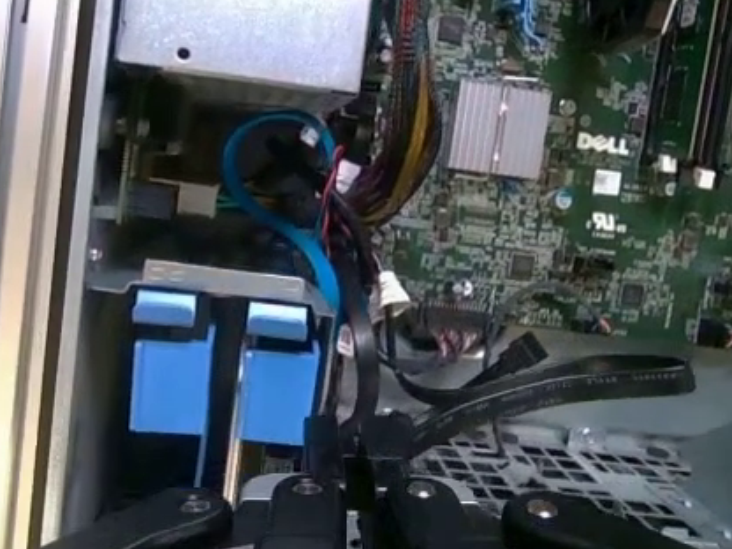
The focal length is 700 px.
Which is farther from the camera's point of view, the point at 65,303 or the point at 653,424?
the point at 653,424

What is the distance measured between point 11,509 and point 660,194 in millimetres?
358

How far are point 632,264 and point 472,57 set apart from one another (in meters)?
0.129

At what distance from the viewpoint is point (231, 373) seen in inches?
7.93

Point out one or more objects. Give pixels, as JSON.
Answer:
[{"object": "black disk wire", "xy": [555, 379]}]

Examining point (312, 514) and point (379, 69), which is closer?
point (312, 514)

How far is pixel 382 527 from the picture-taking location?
0.123m

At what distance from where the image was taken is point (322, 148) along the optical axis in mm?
238

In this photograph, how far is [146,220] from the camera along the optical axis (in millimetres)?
208

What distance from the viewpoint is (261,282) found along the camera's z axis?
0.189 metres

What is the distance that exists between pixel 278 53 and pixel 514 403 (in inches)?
4.51

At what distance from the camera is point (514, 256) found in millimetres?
342

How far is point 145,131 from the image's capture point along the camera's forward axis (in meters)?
0.196

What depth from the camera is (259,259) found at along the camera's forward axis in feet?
0.709

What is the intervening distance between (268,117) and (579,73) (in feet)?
0.561

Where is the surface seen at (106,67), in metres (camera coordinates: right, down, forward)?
(-0.063, -0.050, 0.161)

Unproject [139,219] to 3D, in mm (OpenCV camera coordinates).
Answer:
(-67, -16, 200)

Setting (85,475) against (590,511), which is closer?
(590,511)
